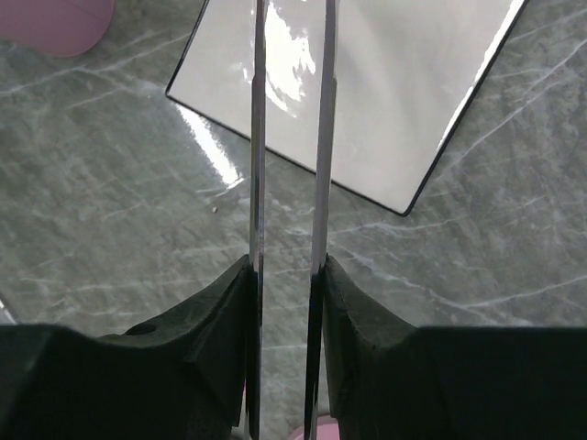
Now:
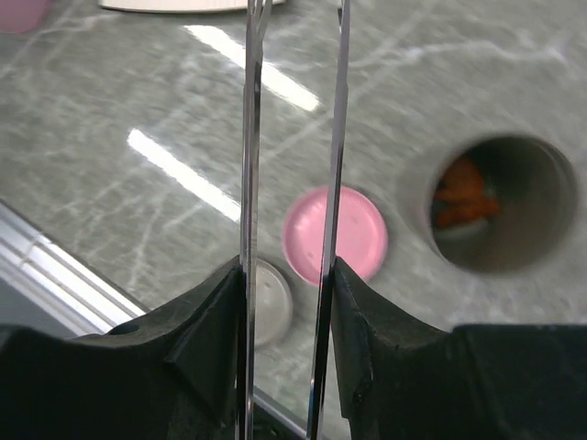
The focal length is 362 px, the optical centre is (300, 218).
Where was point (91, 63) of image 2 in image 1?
[128, 138]
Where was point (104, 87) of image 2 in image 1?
[133, 174]
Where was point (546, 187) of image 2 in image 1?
out of view
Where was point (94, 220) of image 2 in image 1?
[66, 311]
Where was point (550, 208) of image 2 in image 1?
out of view
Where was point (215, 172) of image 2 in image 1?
hidden
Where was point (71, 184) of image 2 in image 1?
[52, 260]
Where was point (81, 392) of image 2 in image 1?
on the gripper
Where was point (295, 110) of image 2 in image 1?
hidden
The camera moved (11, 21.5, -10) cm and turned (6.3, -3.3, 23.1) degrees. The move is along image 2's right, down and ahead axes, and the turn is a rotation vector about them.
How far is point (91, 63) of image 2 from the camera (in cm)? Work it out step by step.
In image 1: (128, 138)
Lens distortion: small
With the camera's turn undone = (128, 138) rotated by (-6.3, 3.3, -23.1) degrees = (145, 246)
Parallax in y = 246 - 63 = 183 px
Pixels from centre = 246 - 218 = 28 px
Depth = (focal length * move down - pixels from centre * move ahead) / parallax = (362 * 21.5 - 28 * (-10)) / 183 = (7783 - (-280)) / 183 = 8063 / 183 = 44.1 cm
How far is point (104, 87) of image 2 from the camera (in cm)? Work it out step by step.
In image 1: (133, 174)
Lens distortion: small
With the camera's turn undone = (133, 174) rotated by (-6.3, 3.3, -23.1) degrees = (161, 277)
Parallax in y = 277 - 87 = 190 px
Pixels from centre = 277 - 218 = 59 px
Depth = (focal length * move down - pixels from centre * move ahead) / parallax = (362 * 21.5 - 59 * (-10)) / 190 = (7783 - (-590)) / 190 = 8373 / 190 = 44.1 cm
